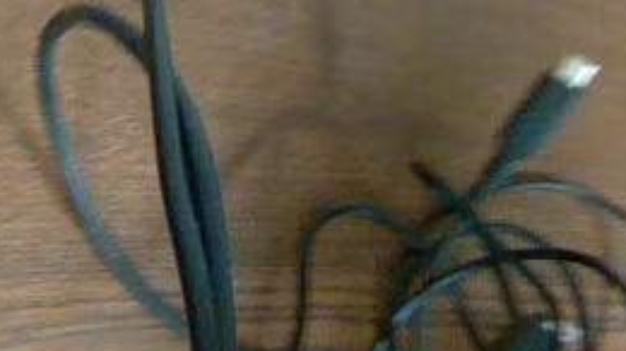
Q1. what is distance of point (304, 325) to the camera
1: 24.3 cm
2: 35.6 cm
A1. 1

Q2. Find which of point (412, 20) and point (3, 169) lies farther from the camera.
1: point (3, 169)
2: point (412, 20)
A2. 2

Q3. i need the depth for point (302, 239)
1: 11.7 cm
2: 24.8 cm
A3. 2

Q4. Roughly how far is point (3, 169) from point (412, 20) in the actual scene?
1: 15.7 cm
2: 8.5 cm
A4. 1

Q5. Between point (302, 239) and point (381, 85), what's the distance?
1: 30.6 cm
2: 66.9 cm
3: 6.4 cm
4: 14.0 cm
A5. 3

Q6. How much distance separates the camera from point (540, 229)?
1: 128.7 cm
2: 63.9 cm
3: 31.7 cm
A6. 3

